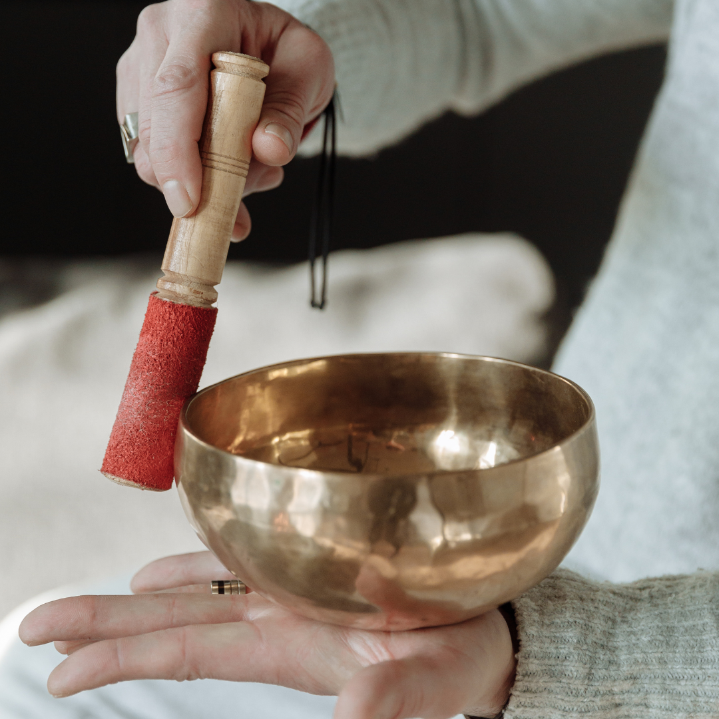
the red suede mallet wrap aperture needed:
2.2 centimetres.
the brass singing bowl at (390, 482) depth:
34.4 centimetres.
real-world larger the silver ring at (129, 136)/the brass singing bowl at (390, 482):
The brass singing bowl.
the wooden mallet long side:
16.2 centimetres.
